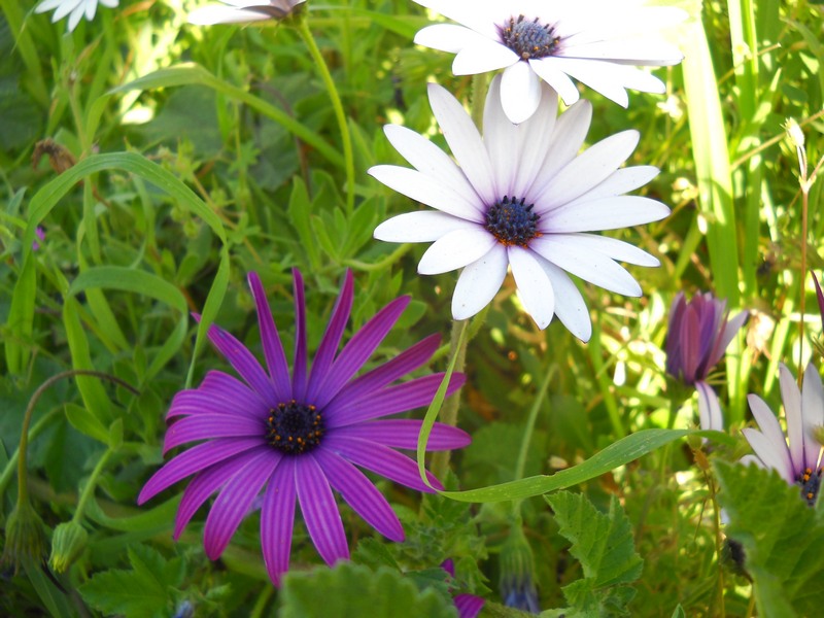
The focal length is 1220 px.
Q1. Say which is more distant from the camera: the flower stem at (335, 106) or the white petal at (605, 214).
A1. The flower stem.

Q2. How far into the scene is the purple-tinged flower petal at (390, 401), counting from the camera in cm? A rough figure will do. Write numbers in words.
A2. Twenty-five centimetres.

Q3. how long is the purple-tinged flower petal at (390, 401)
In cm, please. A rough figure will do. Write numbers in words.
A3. Three centimetres.

